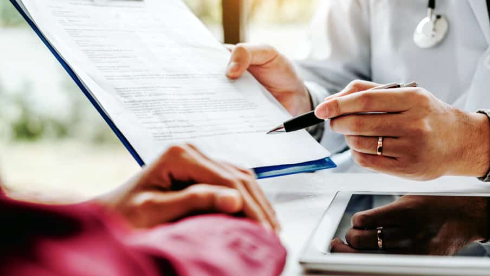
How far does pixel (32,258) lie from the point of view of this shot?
~38.4 centimeters
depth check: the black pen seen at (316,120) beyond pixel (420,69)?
No
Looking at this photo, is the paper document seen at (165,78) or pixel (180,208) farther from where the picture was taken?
The paper document seen at (165,78)
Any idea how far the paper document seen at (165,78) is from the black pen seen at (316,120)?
~13.6 centimeters
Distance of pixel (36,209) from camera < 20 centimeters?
No
